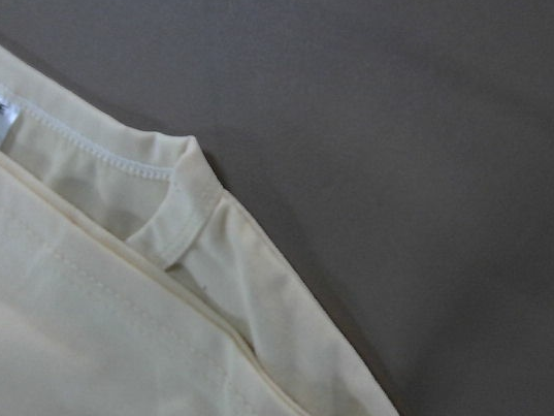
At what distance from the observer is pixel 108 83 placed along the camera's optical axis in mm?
181

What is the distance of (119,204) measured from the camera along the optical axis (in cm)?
17.9

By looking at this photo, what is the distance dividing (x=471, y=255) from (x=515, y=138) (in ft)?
0.128

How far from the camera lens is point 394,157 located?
157mm

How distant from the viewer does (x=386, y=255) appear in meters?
0.158

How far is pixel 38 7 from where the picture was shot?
7.37 inches

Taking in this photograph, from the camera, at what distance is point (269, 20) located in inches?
6.50

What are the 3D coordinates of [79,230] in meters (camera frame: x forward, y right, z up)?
(0.177, -0.072, -0.008)

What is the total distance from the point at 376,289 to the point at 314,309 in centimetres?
2.2

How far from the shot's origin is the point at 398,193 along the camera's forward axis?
0.157 m

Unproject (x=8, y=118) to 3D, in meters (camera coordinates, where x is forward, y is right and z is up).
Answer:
(0.188, -0.104, 0.035)

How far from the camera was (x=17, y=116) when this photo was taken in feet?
0.616

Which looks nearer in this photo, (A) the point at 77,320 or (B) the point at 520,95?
(B) the point at 520,95

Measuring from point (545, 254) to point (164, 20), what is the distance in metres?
0.152

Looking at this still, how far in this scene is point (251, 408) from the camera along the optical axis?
0.524 feet

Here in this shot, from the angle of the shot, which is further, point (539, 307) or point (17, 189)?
point (17, 189)

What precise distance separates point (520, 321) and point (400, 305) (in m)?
0.037

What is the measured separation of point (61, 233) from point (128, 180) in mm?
32

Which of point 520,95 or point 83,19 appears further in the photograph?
point 83,19

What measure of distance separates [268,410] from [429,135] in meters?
0.104

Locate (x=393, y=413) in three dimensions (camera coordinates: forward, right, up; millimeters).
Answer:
(155, 38, -67)
